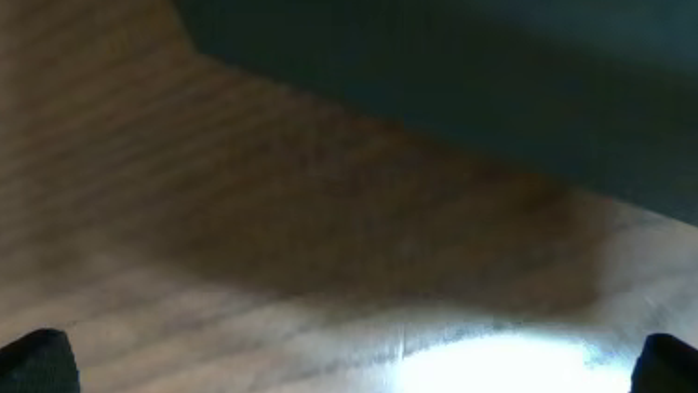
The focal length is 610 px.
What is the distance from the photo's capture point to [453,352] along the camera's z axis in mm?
118

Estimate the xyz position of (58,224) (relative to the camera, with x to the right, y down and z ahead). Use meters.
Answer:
(-0.056, 0.005, 0.116)

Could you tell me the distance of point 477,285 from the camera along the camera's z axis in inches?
4.51

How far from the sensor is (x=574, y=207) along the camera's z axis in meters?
0.11

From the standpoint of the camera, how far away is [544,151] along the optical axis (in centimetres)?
10.7

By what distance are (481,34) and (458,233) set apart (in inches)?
1.42

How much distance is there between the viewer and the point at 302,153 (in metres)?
0.11

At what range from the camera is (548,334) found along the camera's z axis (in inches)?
4.57

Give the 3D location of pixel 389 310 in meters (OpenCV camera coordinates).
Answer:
(0.008, 0.021, 0.117)

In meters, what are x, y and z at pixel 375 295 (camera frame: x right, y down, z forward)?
(0.005, 0.018, 0.116)

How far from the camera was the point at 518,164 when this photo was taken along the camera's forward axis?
0.11 meters

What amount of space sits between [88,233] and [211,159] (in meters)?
0.03

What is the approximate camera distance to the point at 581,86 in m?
0.10

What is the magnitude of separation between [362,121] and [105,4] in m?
0.05

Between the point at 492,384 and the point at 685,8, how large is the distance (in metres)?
0.08

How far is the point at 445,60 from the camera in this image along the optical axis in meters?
0.10

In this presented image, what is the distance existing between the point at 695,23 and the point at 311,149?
0.07 metres
